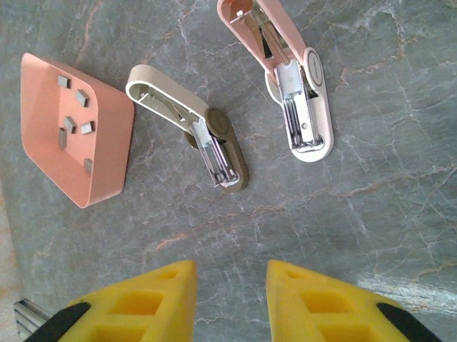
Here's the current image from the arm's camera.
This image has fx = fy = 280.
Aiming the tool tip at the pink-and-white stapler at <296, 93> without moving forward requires 38mm to the right and 41mm up.
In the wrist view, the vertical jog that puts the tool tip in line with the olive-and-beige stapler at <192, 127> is 8mm up.
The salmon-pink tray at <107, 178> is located 236mm from the end effector's fingertips.
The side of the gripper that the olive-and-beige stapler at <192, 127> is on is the left.
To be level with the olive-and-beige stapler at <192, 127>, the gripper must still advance 134mm.
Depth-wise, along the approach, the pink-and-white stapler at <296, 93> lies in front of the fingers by 100mm.
